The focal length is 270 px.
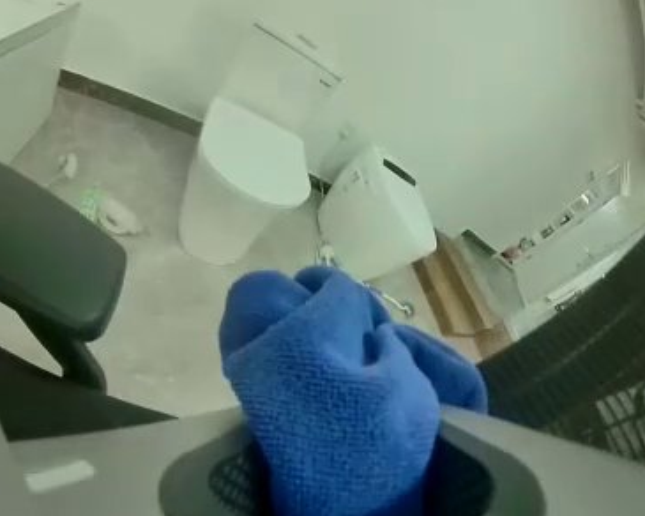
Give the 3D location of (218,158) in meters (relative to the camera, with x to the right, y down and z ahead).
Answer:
(-0.278, -0.261, 0.677)

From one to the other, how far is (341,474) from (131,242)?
3.450 ft

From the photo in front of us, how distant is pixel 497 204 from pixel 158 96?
8.881ft

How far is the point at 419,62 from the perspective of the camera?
119.9 cm

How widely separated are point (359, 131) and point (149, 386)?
5.151 feet

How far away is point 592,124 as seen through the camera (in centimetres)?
149.3

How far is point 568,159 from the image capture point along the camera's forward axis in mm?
1807

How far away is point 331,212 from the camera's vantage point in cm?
148.4

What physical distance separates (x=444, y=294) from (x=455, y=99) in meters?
1.336

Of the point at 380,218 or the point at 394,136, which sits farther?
the point at 394,136

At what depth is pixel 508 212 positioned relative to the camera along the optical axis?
7.606 ft

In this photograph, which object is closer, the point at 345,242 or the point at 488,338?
the point at 345,242

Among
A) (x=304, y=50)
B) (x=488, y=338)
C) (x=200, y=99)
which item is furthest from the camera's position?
(x=488, y=338)

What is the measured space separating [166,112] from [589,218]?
4.602m

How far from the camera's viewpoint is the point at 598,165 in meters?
1.876

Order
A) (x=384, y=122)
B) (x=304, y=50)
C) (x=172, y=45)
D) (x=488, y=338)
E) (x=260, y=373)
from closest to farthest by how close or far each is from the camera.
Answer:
(x=260, y=373) → (x=304, y=50) → (x=172, y=45) → (x=384, y=122) → (x=488, y=338)

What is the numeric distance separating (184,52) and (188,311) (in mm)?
1162

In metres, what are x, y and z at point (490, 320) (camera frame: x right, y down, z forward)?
(1.315, 0.500, 1.842)

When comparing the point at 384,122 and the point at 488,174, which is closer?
the point at 384,122

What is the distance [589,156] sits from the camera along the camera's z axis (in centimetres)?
177.8

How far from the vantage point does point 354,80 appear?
1.265 metres

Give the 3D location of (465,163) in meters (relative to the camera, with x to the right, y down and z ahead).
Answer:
(1.058, -0.722, 1.784)

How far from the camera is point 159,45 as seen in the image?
38.46 inches
